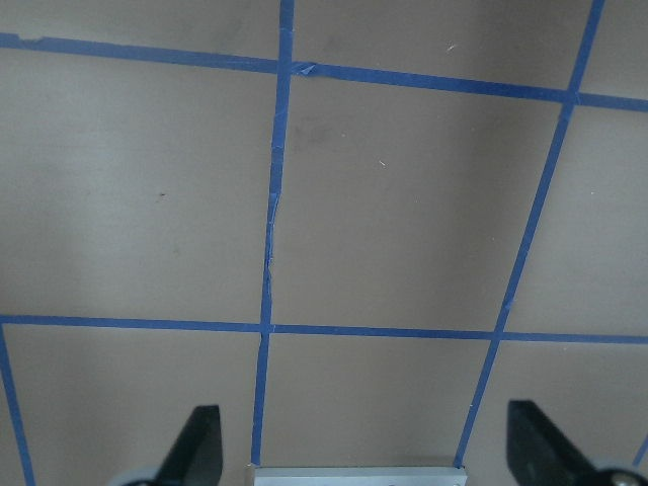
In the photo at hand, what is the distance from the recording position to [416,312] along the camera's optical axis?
1.515ft

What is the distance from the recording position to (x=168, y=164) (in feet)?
1.243

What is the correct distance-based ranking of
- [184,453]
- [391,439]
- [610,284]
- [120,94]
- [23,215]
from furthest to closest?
1. [391,439]
2. [610,284]
3. [23,215]
4. [120,94]
5. [184,453]

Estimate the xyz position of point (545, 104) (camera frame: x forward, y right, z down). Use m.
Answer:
(0.387, 0.181, -0.115)

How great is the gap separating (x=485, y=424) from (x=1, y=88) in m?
0.562

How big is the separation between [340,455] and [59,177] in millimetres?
405

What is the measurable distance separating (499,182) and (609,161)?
99 millimetres

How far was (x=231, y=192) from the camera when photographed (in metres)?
0.394

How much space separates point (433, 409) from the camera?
0.518 m

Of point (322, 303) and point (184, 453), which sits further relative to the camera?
point (322, 303)

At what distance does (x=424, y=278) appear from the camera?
1.465 ft

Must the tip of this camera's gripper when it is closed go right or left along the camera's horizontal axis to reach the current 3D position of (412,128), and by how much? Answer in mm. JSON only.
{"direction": "right", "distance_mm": 59}

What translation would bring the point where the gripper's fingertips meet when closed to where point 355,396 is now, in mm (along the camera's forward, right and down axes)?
(339, 20, 103)

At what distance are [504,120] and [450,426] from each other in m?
0.339

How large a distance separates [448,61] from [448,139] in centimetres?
6.1

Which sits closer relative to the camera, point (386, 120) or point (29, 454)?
point (386, 120)

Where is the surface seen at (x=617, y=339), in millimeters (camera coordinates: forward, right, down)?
(500, 311, 102)

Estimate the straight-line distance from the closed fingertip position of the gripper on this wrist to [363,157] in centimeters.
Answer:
26.6

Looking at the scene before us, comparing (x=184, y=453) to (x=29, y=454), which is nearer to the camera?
(x=184, y=453)

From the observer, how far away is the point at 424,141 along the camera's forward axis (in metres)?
0.391

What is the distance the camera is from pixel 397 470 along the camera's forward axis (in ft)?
1.799

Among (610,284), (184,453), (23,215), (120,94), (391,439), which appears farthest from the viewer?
(391,439)

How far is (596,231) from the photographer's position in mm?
442

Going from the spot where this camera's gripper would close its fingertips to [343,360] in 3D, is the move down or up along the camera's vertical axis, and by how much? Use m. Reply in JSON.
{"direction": "down", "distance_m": 0.060}

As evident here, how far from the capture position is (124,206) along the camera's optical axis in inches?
15.33

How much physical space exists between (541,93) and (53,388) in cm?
52.1

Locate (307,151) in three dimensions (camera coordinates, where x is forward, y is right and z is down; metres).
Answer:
(0.385, -0.015, -0.076)
